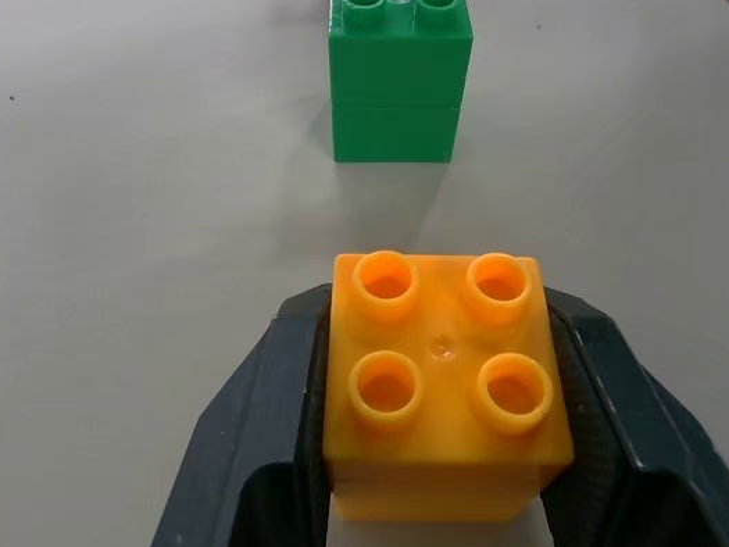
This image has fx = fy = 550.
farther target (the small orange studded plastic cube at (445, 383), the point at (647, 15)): point at (647, 15)
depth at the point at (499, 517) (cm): 8.3
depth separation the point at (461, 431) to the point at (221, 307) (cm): 5.2
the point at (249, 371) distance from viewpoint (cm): 7.3
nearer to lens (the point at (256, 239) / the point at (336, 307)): point at (336, 307)
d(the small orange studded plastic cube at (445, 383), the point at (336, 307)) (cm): 2.0
